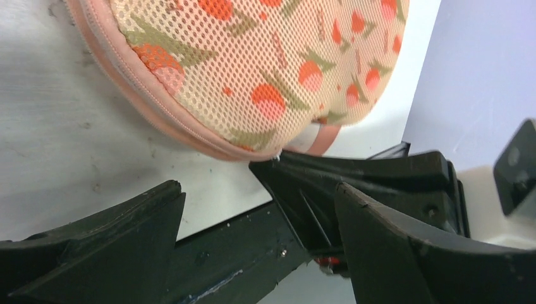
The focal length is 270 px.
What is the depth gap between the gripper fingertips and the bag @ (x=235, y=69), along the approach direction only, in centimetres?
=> Roughly 4.0 centimetres
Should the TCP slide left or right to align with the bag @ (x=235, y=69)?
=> Left
